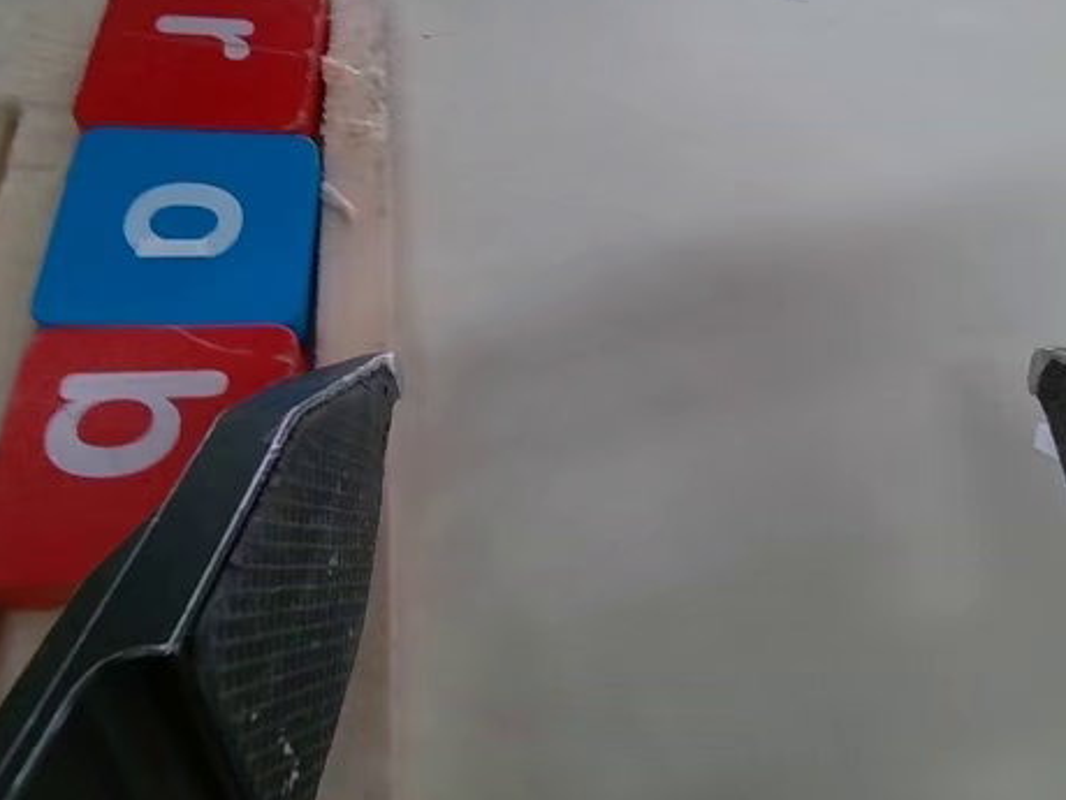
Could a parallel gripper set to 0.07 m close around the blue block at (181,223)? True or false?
True

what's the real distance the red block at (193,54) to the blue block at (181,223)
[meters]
0.03 m

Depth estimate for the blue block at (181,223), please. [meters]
0.11 m

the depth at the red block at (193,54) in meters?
0.13 m

